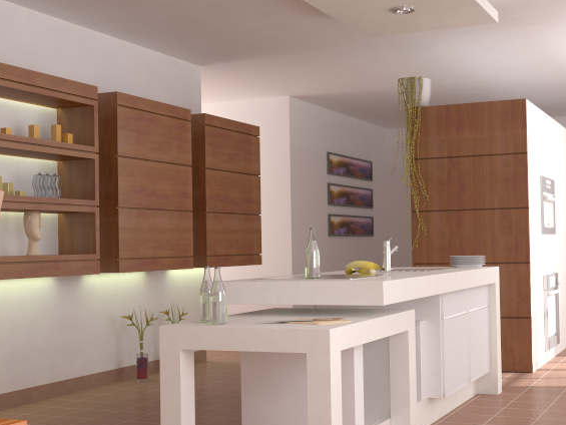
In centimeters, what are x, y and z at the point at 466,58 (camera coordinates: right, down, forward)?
(154, -129, 737)

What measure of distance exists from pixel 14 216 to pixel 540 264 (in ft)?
12.5

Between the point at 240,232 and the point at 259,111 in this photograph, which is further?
the point at 259,111

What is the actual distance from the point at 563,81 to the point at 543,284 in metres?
2.56

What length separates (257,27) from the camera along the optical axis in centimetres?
631

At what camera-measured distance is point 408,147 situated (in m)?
6.70

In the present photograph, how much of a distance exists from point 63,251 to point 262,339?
284 cm

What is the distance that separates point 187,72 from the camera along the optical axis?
7.47 metres

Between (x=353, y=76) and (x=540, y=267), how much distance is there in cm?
257

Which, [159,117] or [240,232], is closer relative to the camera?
[159,117]

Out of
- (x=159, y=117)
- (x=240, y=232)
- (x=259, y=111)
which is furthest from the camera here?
(x=259, y=111)

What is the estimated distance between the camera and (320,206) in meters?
9.79

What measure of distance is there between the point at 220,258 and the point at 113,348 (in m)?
1.15

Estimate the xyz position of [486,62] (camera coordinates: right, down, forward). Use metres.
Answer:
(1.75, -1.29, 7.54)

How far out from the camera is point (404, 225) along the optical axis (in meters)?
11.7

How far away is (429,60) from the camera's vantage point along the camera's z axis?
7450mm

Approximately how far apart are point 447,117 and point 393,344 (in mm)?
2985

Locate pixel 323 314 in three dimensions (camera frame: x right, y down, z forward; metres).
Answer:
(0.18, 0.45, 3.96)

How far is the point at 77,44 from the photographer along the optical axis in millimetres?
6230

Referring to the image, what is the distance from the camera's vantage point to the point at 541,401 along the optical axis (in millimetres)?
5173

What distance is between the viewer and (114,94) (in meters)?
6.00

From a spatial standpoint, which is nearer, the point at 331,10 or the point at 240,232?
the point at 331,10

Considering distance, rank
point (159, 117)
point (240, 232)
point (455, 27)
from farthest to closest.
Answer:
point (240, 232), point (159, 117), point (455, 27)
